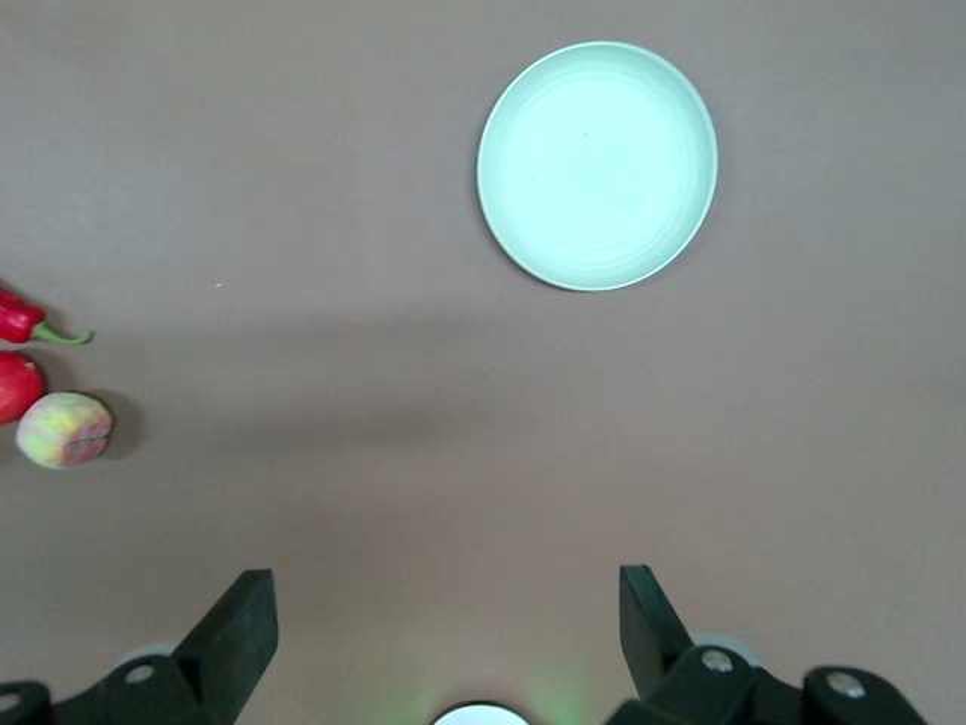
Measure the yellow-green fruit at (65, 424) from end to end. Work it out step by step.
Actual size ≈ 7.6 cm
Edges: (50, 467), (77, 393)
Size in pixels = √((77 - 50)² + (467 - 393)²) = 79 px
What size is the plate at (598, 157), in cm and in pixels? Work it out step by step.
Actual size ≈ 22.5 cm
Edges: (596, 43), (596, 290)
Size in pixels = 290 - 43 = 247 px
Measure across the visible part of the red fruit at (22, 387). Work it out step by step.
Actual size ≈ 6.2 cm
Edges: (22, 355), (22, 416)
Size in pixels = 416 - 355 = 61 px
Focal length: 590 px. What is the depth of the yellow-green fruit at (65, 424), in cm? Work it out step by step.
Depth = focal length × actual size / size in pixels = 590 × 7.6 / 79 = 56.8 cm
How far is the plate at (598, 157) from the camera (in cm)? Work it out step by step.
Depth = focal length × actual size / size in pixels = 590 × 22.5 / 247 = 53.7 cm
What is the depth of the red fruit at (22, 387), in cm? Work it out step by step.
Depth = focal length × actual size / size in pixels = 590 × 6.2 / 61 = 60.0 cm
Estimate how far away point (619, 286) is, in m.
0.571
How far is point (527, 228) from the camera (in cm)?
57.7
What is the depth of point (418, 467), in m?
0.640
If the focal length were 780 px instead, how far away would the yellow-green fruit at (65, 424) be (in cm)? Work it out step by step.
Depth = focal length × actual size / size in pixels = 780 × 7.6 / 79 = 75.0 cm
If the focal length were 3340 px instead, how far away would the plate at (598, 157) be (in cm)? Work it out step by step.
Depth = focal length × actual size / size in pixels = 3340 × 22.5 / 247 = 304.3 cm
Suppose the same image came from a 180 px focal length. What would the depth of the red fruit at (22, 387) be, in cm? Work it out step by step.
Depth = focal length × actual size / size in pixels = 180 × 6.2 / 61 = 18.3 cm
